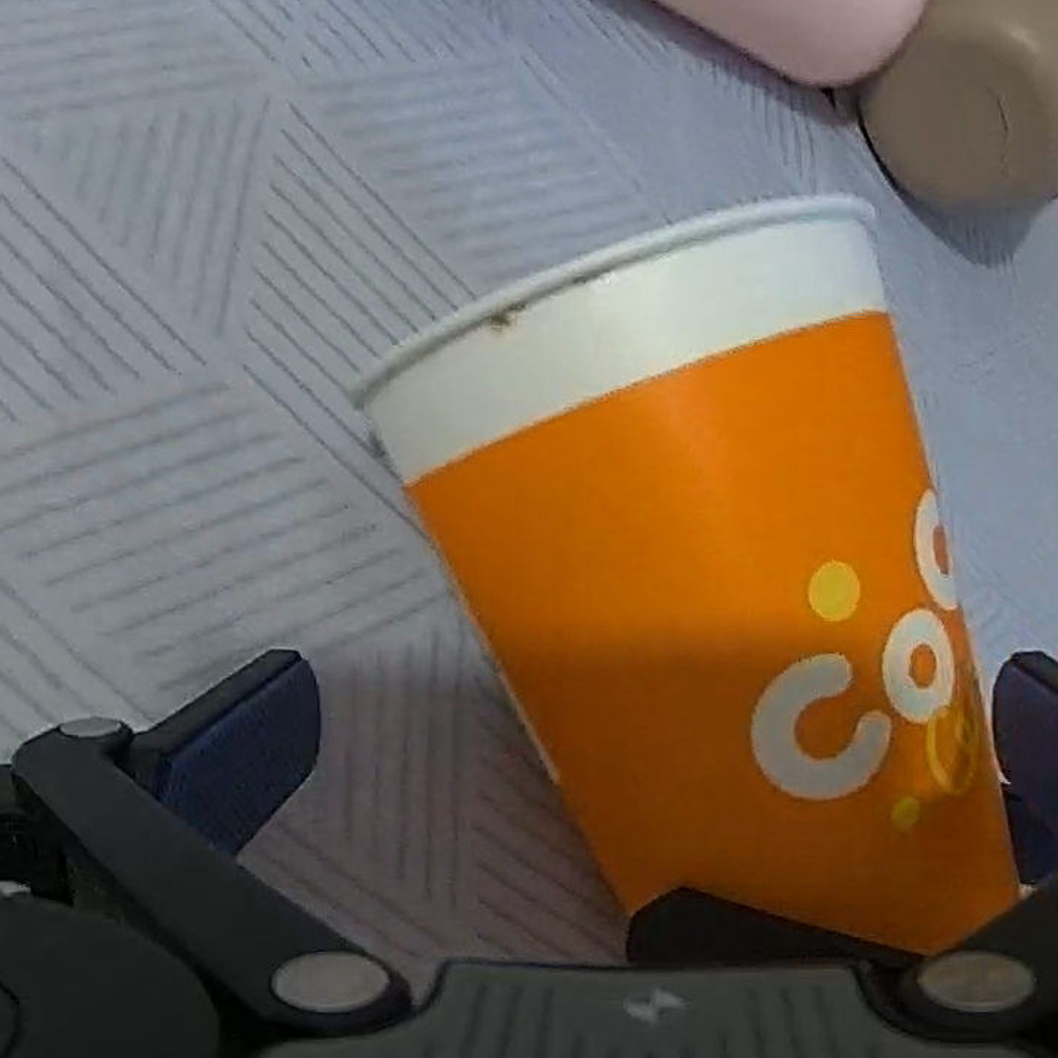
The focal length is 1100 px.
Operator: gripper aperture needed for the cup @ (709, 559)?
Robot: Approx. 2.6 inches
